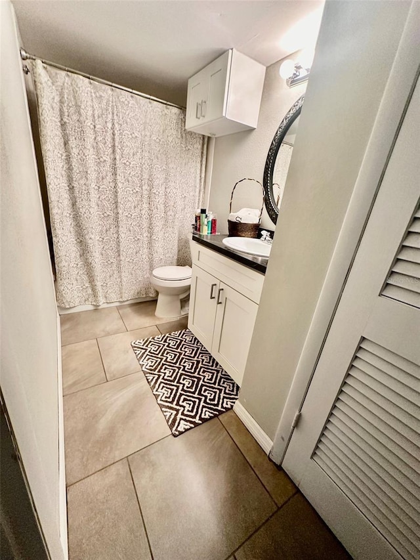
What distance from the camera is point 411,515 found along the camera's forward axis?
58 cm

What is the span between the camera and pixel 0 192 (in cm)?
45

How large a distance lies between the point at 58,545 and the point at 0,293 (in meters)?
0.72

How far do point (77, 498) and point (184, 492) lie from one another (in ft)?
1.38

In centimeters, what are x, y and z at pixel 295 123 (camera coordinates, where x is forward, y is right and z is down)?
(136, 56, -102)

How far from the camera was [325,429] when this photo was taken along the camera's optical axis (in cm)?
77

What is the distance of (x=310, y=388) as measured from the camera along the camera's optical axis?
0.80 m

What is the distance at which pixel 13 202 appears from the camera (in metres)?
0.58

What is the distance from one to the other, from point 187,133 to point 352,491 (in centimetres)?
255

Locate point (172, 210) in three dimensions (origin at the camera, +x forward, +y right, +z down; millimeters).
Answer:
(2117, -381, -703)

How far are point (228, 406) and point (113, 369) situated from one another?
79 cm

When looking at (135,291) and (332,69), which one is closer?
(332,69)

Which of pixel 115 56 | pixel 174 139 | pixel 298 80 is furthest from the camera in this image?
pixel 174 139

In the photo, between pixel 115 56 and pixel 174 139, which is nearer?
pixel 115 56

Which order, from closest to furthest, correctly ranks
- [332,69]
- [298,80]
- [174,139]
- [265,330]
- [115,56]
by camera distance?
1. [332,69]
2. [265,330]
3. [298,80]
4. [115,56]
5. [174,139]

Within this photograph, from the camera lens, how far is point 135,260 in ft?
6.91

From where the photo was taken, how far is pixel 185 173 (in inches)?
81.7

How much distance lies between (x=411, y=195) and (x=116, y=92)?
2.05 meters

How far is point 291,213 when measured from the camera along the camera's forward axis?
0.80 metres

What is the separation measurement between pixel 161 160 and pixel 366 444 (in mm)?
2260

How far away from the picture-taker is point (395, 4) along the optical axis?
1.67 feet

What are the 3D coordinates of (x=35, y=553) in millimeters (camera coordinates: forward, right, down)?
(372, -309, 484)

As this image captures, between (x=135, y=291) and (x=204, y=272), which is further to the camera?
(x=135, y=291)
